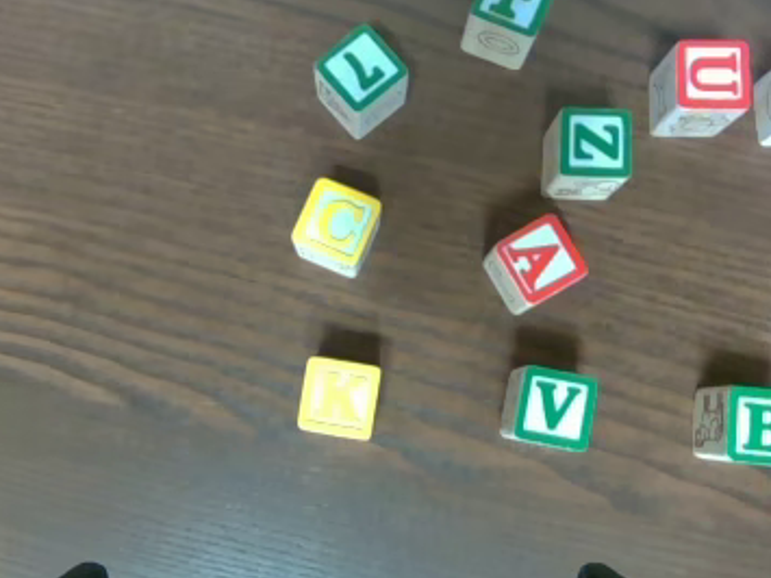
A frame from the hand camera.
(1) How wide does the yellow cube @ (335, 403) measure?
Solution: ~30 millimeters
